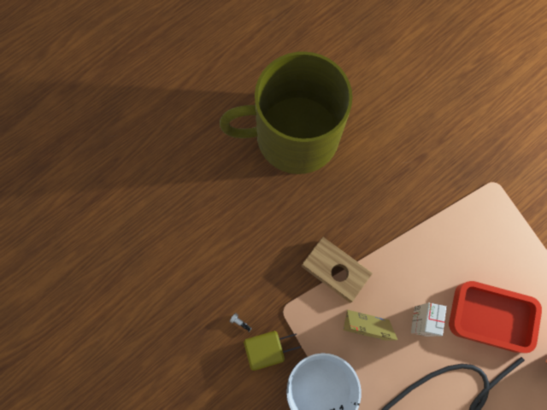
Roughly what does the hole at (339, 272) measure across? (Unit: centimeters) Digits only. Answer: 1.8
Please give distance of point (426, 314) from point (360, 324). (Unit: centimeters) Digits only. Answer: 6.2
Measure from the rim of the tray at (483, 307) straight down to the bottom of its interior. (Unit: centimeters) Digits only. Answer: 1.3
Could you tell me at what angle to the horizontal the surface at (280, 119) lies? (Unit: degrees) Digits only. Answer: 0
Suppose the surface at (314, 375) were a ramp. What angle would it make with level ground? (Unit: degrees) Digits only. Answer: 0
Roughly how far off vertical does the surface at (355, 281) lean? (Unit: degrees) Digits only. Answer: 90
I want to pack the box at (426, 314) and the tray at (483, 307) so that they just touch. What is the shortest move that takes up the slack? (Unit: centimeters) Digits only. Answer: 2.0
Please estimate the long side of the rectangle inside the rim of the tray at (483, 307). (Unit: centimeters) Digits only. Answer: 7.0
